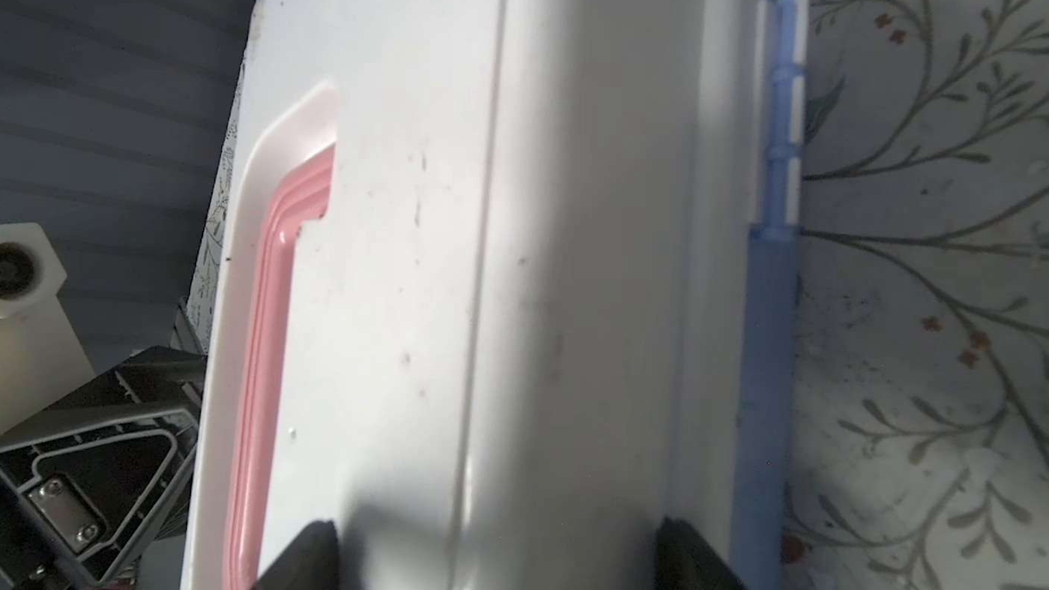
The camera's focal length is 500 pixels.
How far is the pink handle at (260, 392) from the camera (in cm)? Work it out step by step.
True span ≈ 12.0 cm
Opposite edges: (223, 589), (304, 163)
Span in pixels = √((304 − 223)² + (589 − 163)²) = 434 px
Depth = focal length × true span ÷ span in pixels = 500 × 12.0 ÷ 434 = 13.8 cm
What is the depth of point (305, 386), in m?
0.110
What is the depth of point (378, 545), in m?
0.084
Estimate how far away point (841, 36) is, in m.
0.157
